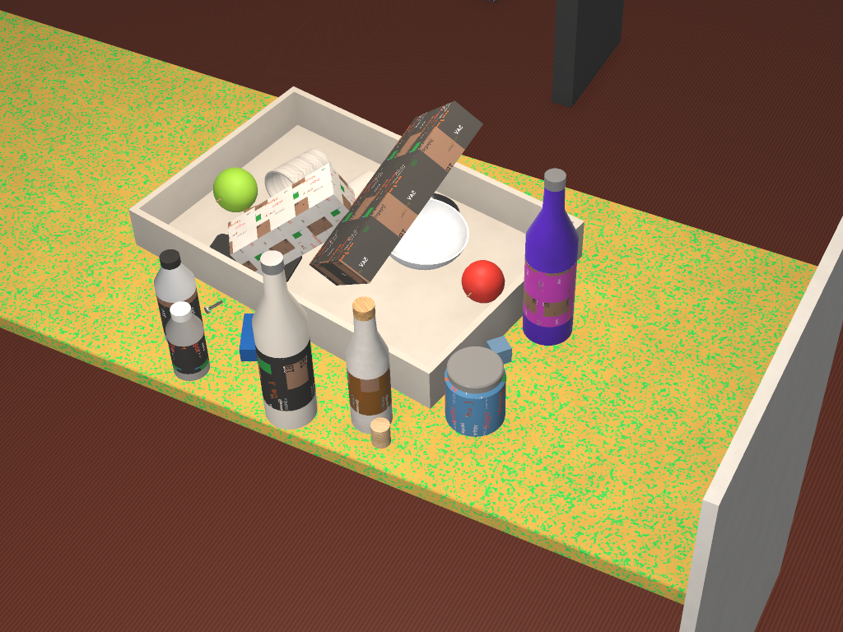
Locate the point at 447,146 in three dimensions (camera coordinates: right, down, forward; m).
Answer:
(0.037, -0.242, 2.129)

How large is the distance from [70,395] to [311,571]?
0.73m

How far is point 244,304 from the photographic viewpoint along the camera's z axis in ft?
7.62

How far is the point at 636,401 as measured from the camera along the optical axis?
2.17 metres

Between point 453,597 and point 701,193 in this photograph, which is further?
point 701,193

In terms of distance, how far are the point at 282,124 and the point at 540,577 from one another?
1.02 metres

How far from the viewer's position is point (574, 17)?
376.9 centimetres

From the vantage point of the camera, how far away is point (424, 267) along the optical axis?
7.511 ft

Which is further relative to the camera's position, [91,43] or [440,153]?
[91,43]

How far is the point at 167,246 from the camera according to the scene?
7.770 feet

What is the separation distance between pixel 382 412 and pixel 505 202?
1.557 ft

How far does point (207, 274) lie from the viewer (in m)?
2.34

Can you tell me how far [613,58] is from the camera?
412.2 cm

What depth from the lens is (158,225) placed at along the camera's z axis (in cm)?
234.9

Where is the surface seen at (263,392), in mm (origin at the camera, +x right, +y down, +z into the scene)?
(-225, 108, 2120)

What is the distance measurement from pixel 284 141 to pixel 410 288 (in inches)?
17.09

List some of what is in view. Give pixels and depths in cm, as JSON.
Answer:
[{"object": "bottle", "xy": [367, 369], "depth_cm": 203.8}, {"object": "cylinder", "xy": [380, 433], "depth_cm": 209.1}]
